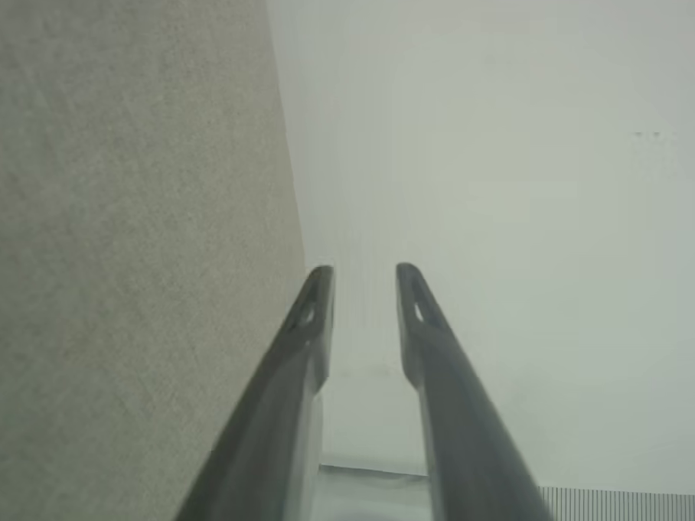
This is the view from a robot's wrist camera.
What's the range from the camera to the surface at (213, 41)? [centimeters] 21.1 cm, roughly.
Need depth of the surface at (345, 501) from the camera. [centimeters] It's roughly 127.2 cm from the lens.
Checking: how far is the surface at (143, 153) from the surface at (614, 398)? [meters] That's roughly 1.047 m.
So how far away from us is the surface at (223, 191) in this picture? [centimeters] Estimated at 23.7 cm.
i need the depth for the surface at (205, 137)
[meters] Estimated at 0.212 m.
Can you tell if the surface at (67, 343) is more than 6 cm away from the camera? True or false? true
